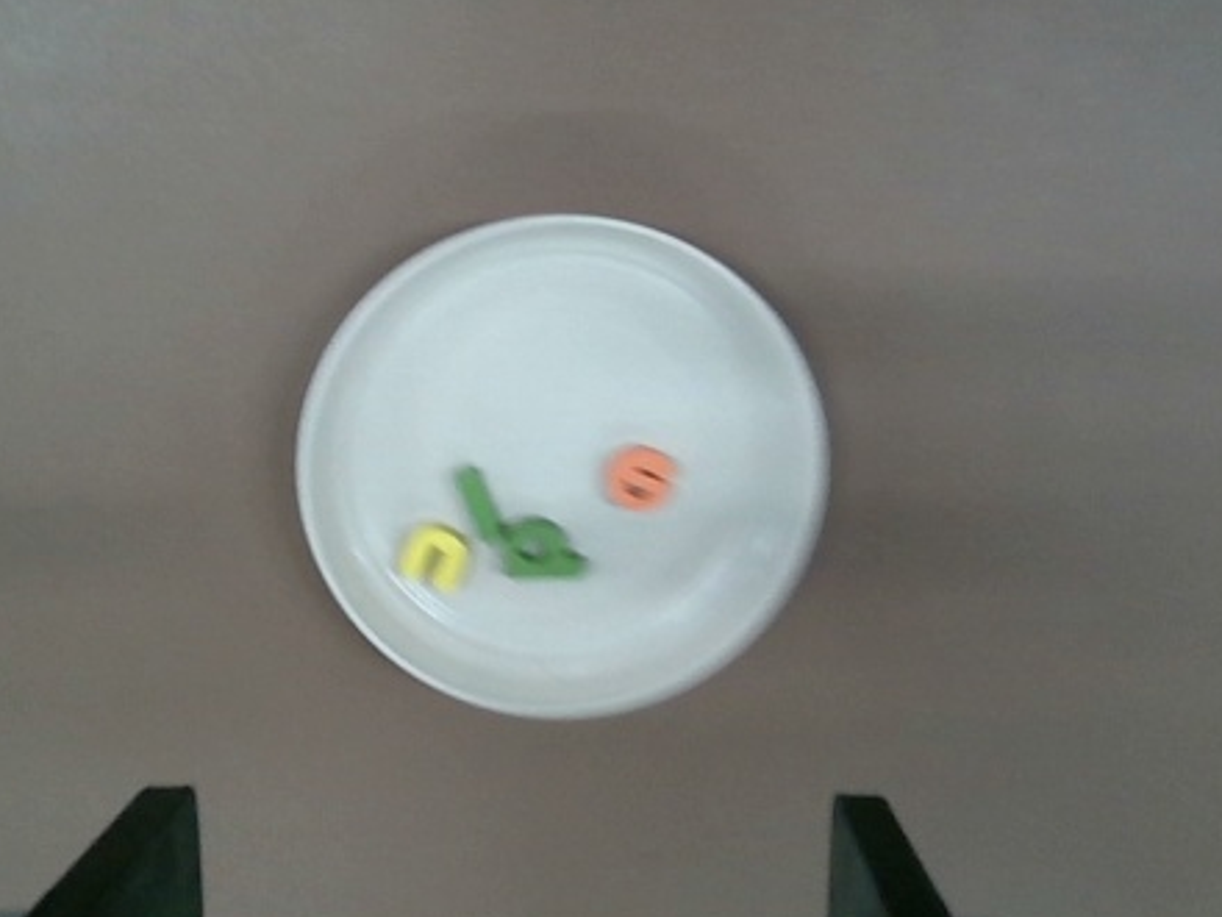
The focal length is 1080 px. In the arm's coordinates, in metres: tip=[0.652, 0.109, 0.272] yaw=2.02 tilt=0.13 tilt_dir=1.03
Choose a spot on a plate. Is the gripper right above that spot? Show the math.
Plate: at (567, 443)
Where the gripper would land: (513, 430)
Gap right in the picture ≈ 0.022 m
Gap up in the picture ≈ -0.006 m
Picture right, in the arm's axes = (cos(yaw), sin(yaw)) = (cos(2.02), sin(2.02)) = (-0.434, 0.901)
Picture up, in the arm's axes = (-sin(yaw), cos(yaw)) = (-0.901, -0.434)
Move = gap right × picture right + gap up × picture up = 0.022 × (-0.434, 0.901) + (-0.006) × (-0.901, -0.434) = (-0.004, 0.022) m
Target = tip + move = (0.652, 0.109) + (-0.004, 0.022) = (0.648, 0.131) m
Distance to move = √((-0.004)² + 0.022²) = 0.022 m
Lined up (within 0.02 m)? 0.022 ≥ 0.02, so no
